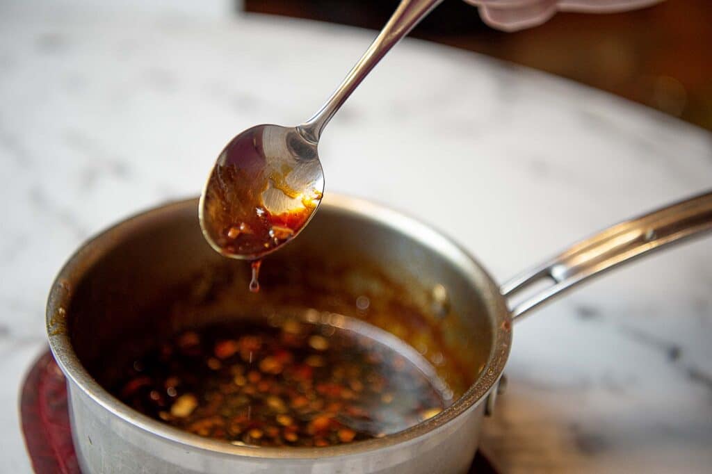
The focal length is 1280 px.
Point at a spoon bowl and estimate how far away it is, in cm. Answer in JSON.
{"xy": [261, 191], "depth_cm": 45.3}
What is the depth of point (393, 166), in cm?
64.5
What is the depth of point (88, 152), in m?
0.628
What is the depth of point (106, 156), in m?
0.627
